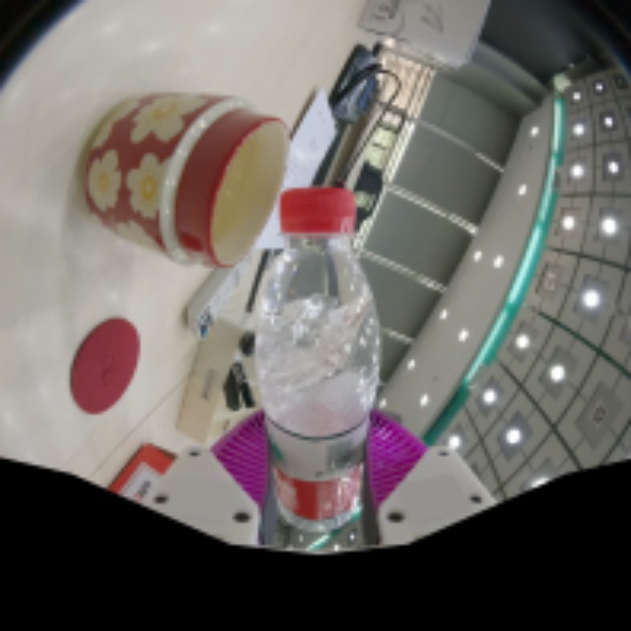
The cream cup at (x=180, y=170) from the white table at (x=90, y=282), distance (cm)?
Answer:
11.2 centimeters
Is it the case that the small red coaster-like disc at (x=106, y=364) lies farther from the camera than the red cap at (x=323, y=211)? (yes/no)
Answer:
yes
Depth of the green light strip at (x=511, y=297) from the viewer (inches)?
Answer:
114.3 inches
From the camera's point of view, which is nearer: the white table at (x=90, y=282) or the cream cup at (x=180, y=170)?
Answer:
the cream cup
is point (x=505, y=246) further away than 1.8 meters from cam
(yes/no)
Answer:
yes
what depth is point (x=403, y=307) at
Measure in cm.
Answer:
549.5 centimeters
